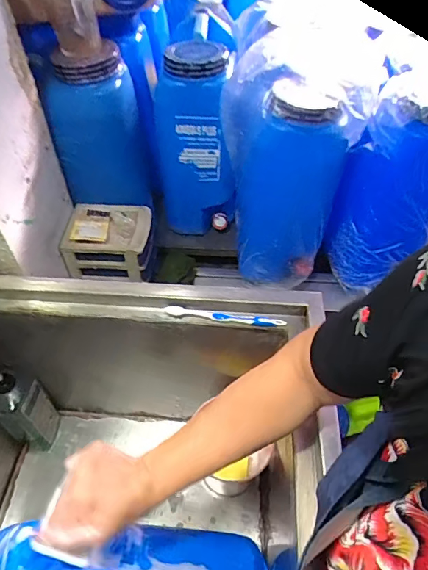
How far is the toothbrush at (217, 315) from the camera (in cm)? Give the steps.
Opposite edges: (163, 310), (286, 324)
True size across the line of sight: about 18.6 cm
Size in the image = sqrt((286 - 163)^2 + (324 - 310)^2) = 124 px
Focal length: about 420 px
Depth = focal length * true size / size in the image = 420 * 18.6 / 124 = 63.0 cm
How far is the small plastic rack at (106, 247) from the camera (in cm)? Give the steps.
Opposite edges: (60, 243), (153, 243)
True size across the line of sight: about 19.7 cm
Size in the image = 153 - 60 = 93 px
Depth = focal length * true size / size in the image = 420 * 19.7 / 93 = 89.0 cm
